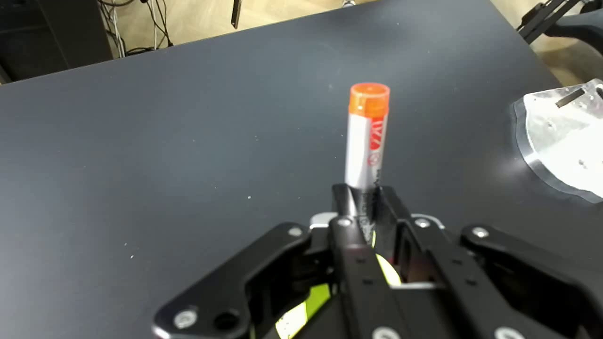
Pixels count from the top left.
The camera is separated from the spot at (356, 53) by 20 in.
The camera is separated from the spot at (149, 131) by 14 in.
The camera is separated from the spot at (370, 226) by 7 in.
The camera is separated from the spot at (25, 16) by 33 in.
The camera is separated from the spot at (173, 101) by 15 in.
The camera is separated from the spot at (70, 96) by 14 in.
